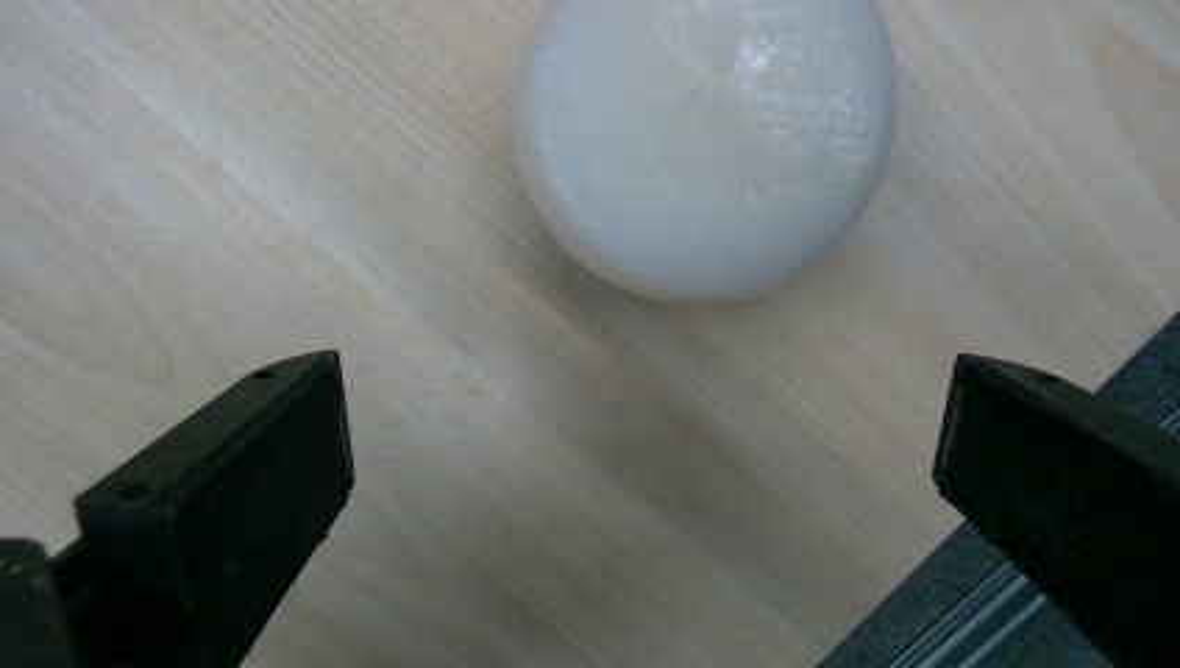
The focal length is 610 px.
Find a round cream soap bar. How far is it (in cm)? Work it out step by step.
Position in the image: (705, 107)
Edges: (519, 150), (886, 150)
Size in the image = 886 - 519 = 367 px
Physical size ≈ 6.0 cm
Depth = focal length × physical size / size in the image = 610 × 6.0 / 367 = 10.0 cm
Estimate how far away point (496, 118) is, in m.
0.133
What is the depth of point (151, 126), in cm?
13.5
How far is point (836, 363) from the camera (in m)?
0.142
